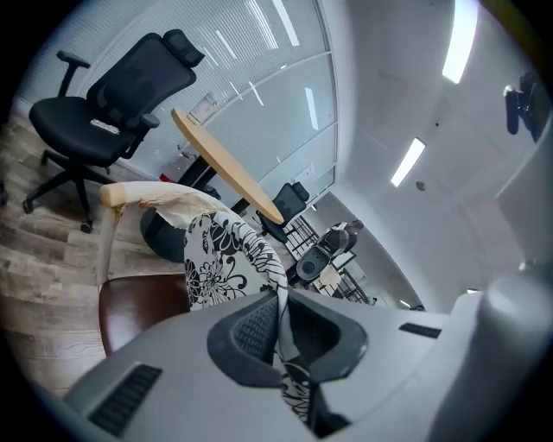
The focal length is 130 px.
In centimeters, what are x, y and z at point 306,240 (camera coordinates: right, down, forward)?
(78.9, 48.8, 357.5)

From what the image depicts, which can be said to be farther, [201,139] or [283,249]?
[283,249]

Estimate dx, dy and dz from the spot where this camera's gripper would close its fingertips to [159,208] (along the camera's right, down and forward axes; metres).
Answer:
(-0.214, -0.079, 0.071)

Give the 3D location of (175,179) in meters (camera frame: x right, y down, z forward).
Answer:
(-0.878, -0.371, 0.926)

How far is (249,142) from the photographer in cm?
130.2

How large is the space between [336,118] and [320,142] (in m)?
0.46

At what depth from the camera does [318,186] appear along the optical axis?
305.5 centimetres

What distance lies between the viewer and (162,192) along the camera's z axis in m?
0.17

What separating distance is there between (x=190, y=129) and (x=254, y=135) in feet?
3.61

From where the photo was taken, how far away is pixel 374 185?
304.7cm

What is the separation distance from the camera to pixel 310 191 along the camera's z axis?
302.4 cm

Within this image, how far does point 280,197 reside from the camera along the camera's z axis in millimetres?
1871

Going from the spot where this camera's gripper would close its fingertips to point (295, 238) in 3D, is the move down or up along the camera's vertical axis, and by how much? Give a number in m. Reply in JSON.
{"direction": "down", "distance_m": 0.403}

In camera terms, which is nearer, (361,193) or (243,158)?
(243,158)

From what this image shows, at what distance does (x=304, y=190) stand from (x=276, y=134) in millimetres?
917

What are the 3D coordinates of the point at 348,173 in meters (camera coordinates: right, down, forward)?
(2.031, -1.442, 3.361)

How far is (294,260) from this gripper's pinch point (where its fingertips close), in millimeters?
3434

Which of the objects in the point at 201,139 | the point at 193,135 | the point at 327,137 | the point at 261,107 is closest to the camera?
the point at 193,135

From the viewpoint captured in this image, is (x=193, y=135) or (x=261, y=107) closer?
(x=193, y=135)

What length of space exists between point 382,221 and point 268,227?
3.05 meters

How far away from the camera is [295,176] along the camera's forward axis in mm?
2222

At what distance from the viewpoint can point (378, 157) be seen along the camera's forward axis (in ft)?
8.53

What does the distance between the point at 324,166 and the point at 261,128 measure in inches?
66.43

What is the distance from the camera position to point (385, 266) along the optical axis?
419.5cm

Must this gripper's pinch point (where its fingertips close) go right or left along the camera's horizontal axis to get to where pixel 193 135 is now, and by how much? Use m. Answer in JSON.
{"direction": "left", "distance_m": 0.280}

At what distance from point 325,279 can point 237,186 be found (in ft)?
7.91

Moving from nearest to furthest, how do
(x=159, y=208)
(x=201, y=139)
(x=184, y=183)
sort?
(x=159, y=208) < (x=201, y=139) < (x=184, y=183)
